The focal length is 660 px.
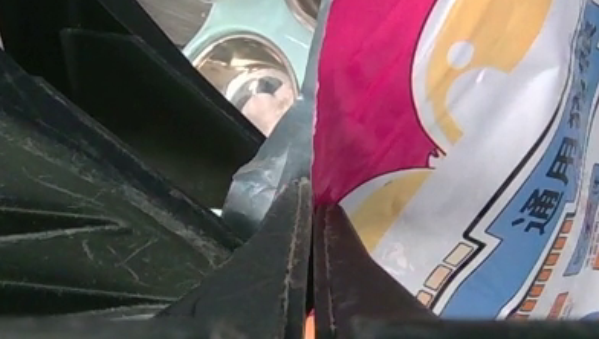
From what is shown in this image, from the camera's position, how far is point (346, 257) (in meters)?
0.11

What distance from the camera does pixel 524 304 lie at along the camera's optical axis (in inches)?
6.38

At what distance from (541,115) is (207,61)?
1.235ft

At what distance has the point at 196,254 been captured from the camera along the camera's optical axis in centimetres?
14.0

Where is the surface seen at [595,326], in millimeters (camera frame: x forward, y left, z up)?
(35, -16, -8)

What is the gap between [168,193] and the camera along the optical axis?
140 millimetres

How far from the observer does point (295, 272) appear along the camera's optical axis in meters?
0.10

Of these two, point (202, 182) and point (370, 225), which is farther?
point (202, 182)

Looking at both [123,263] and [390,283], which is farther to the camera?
[123,263]

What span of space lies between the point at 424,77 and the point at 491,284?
5.7cm

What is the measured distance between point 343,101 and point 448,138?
2.4 cm

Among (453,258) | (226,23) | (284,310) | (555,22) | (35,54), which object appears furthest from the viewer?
(226,23)

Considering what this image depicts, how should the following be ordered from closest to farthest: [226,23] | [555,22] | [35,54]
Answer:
[555,22], [35,54], [226,23]

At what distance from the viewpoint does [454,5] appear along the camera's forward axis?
120 millimetres

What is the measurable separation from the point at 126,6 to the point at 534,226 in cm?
11.3

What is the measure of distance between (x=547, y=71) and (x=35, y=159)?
0.10 meters

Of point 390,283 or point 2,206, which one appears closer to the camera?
point 390,283

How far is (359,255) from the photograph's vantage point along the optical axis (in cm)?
10.7

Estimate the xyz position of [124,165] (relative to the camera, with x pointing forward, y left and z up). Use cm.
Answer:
(13.7, 3.6, 0.1)

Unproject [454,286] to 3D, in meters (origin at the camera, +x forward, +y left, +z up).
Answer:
(0.152, -0.036, -0.027)

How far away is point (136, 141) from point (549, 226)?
10.7cm

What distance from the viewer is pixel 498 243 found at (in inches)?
5.84

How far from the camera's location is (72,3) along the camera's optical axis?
0.16m
